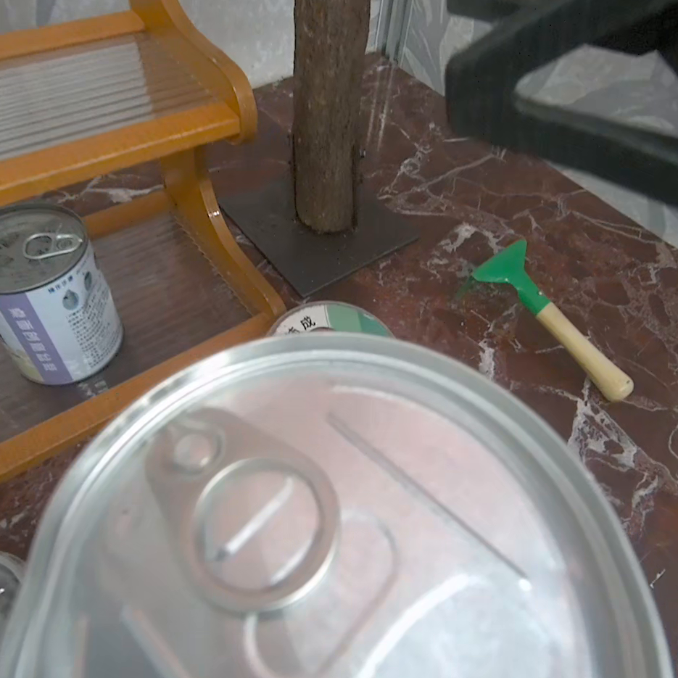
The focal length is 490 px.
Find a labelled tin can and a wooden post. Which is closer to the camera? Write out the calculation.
Labelled tin can: at (22, 260), depth ~ 28.6 cm
Wooden post: at (341, 6), depth ~ 33.4 cm
Compare the depths: 28.6 < 33.4
Closer: labelled tin can
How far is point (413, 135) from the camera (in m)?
0.591
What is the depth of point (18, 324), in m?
0.291
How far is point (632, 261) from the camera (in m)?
0.494
